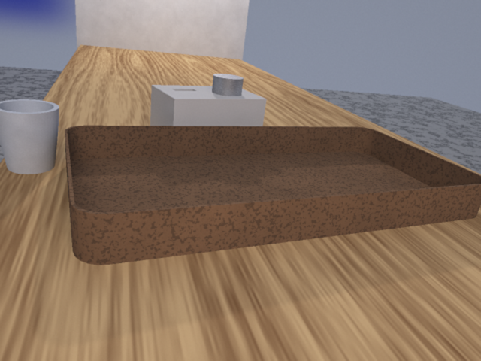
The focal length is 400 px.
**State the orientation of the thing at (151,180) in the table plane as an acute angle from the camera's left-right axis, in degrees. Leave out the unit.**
23

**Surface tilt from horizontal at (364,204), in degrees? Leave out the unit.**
90

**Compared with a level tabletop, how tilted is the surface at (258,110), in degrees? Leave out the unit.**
90

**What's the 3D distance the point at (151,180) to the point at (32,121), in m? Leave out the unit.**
0.120

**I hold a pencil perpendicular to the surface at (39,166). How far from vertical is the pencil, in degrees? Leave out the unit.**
82

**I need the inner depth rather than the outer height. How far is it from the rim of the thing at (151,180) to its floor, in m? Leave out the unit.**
0.036

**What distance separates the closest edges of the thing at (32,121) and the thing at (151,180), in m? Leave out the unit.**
0.006

